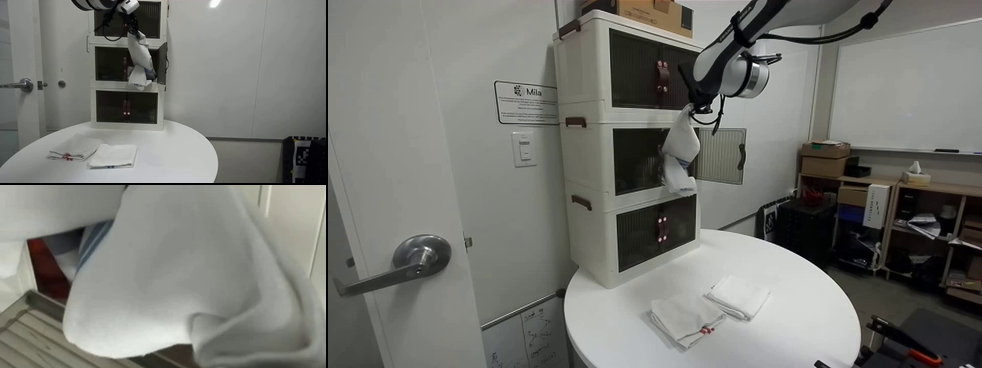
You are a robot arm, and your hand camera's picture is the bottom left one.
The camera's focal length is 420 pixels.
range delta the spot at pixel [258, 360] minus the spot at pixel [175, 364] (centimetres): -20.0
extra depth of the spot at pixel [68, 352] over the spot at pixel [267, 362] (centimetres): 22.6
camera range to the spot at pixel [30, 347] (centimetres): 36.0
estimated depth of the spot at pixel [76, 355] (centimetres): 34.7
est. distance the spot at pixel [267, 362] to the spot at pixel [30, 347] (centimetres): 27.7
